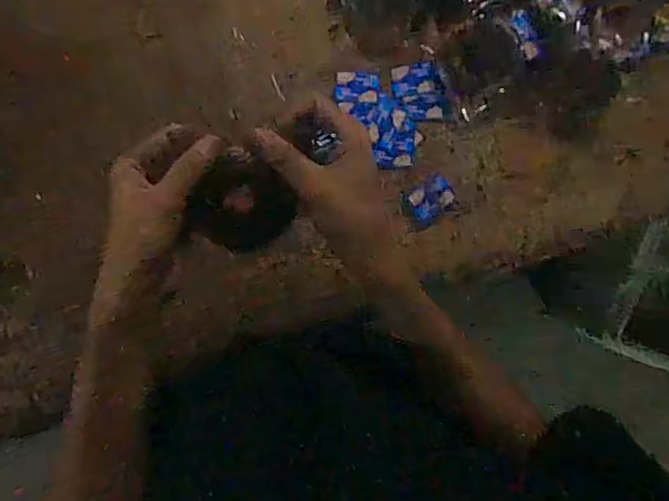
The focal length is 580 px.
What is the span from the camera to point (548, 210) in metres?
0.74

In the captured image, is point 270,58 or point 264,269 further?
point 270,58

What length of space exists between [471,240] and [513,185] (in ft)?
0.28

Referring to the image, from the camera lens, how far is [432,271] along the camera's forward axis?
2.308 ft

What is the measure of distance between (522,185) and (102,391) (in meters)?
0.54

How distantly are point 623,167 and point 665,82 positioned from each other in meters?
0.11

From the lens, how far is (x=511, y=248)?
73.6 cm

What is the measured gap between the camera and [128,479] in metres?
0.41

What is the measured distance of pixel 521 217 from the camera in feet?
2.40

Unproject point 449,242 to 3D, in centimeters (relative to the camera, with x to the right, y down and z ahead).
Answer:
(14.0, -1.0, 71.2)

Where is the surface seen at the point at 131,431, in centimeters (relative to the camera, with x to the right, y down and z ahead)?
(-14.8, 13.3, 42.2)

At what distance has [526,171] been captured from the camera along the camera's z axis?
0.72 meters

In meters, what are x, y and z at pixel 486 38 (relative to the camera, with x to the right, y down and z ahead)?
(0.175, -0.245, 0.674)

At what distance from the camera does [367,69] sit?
0.67 metres

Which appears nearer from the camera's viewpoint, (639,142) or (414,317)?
(414,317)

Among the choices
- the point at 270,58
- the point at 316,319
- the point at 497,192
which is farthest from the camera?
the point at 497,192

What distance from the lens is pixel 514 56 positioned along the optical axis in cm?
67.7

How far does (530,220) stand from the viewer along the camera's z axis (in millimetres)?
736

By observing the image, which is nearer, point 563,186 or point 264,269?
point 264,269

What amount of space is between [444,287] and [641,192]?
290mm

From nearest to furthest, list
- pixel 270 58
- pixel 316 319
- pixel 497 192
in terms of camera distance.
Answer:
1. pixel 316 319
2. pixel 270 58
3. pixel 497 192

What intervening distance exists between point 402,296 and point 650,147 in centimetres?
45.8

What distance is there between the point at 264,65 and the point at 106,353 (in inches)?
15.06
